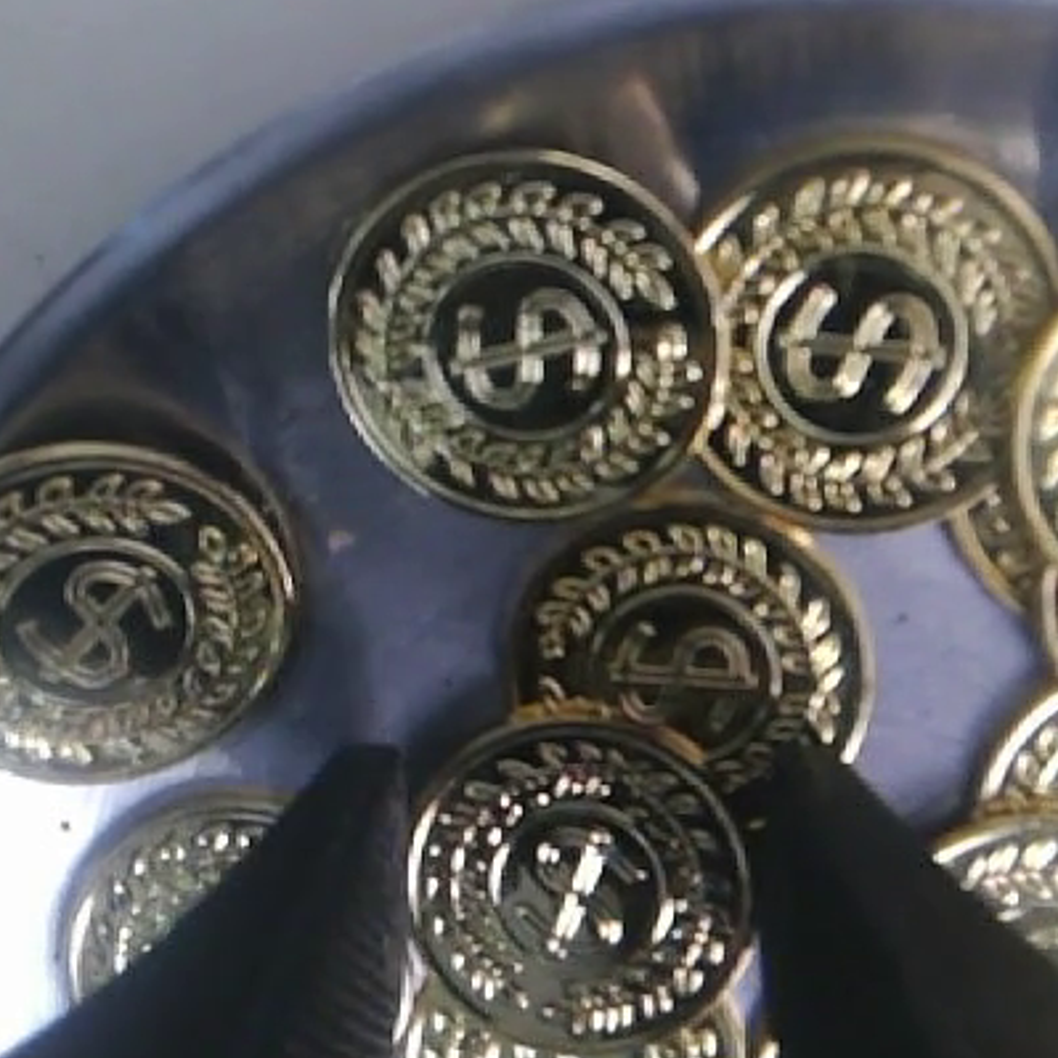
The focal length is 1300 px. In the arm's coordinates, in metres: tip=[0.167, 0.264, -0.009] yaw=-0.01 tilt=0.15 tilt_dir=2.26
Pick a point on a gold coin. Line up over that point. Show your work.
Gold coin: pixel (582, 881)
Spot straight below the gripper: (593, 845)
Error right in the picture: about 0.000 m
Error up in the picture: about 0.000 m
Picture right, in the arm's axes = (cos(yaw), sin(yaw)) = (cos(-0.01), sin(-0.01)) = (1.000, -0.010)
Picture up, in the arm's axes = (-sin(yaw), cos(yaw)) = (0.010, 1.000)
Move = error right * picture right + error up * picture up = 0.000 * (1.000, -0.010) + 0.000 * (0.010, 1.000) = (0.000, 0.000) m
New position = tip + move = (0.167, 0.264) + (0.000, 0.000) = (0.167, 0.264) m
Distance to move = sqrt(0.000^2 + 0.000^2) = 0.000 m
Lined up already (within 0.02 m)? 0.000 < 0.02, so yes
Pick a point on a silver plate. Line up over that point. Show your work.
Silver plate: pixel (263, 295)
Spot straight below the gripper: (593, 845)
Error right in the picture: about -0.028 m
Error up in the picture: about 0.050 m
Picture right, in the arm's axes = (cos(yaw), sin(yaw)) = (cos(-0.01), sin(-0.01)) = (1.000, -0.010)
Picture up, in the arm's axes = (-sin(yaw), cos(yaw)) = (0.010, 1.000)
Move = error right * picture right + error up * picture up = -0.028 * (1.000, -0.010) + 0.050 * (0.010, 1.000) = (-0.028, 0.050) m
New position = tip + move = (0.167, 0.264) + (-0.028, 0.050) = (0.139, 0.314) m
Distance to move = sqrt((-0.028)^2 + 0.050^2) = 0.057 m
Lined up already (within 0.02 m)? 0.057 >= 0.02, so no
